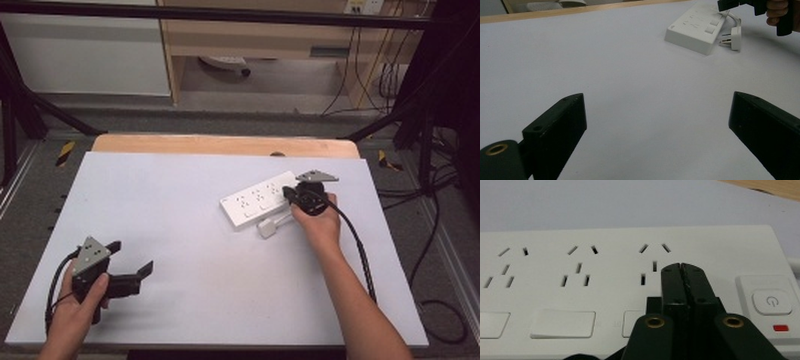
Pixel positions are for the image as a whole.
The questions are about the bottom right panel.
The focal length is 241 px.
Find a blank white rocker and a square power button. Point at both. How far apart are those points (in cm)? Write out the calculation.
Blank white rocker: at (562, 323), depth ~ 11.6 cm
Square power button: at (773, 302), depth ~ 11.8 cm
Gap in the image plane ~ 10.4 cm
Depth gap = 11.8 - 11.6 = 0.2 cm
Distance = sqrt(gap in the image plane**2 + depth gap**2) = sqrt(10.4**2 + 0.2**2) = 10.4 cm
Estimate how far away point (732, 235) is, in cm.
15.1
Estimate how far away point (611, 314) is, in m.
0.119
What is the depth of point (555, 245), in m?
0.151
